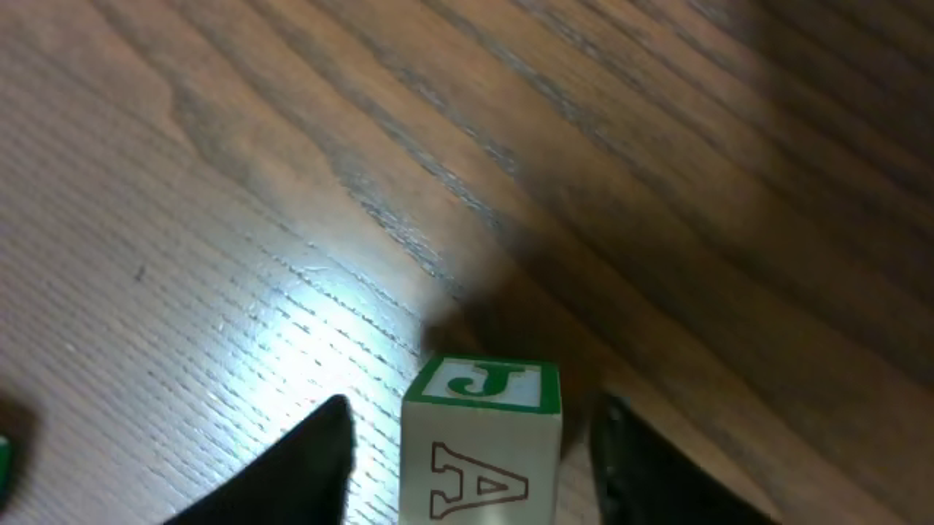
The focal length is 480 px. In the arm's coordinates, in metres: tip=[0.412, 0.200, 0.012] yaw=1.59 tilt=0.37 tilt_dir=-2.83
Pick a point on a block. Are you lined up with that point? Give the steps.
Block: pixel (482, 446)
Where the gripper would land: (461, 434)
Offset right in the image ~ 0.005 m
Offset up in the image ~ 0.004 m
Image right, in the arm's axes = (cos(yaw), sin(yaw)) = (cos(1.59), sin(1.59)) = (-0.019, 1.000)
Image up, in the arm's axes = (-sin(yaw), cos(yaw)) = (-1.000, -0.019)
Move = offset right * image right + offset up * image up = 0.005 * (-0.019, 1.000) + 0.004 * (-1.000, -0.019) = (-0.004, 0.005) m
New position = tip + move = (0.412, 0.200) + (-0.004, 0.005) = (0.408, 0.205) m
Distance to move = sqrt((-0.004)**2 + 0.005**2) = 0.006 m
Lined up (within 0.02 m)? 0.006 < 0.02, so yes
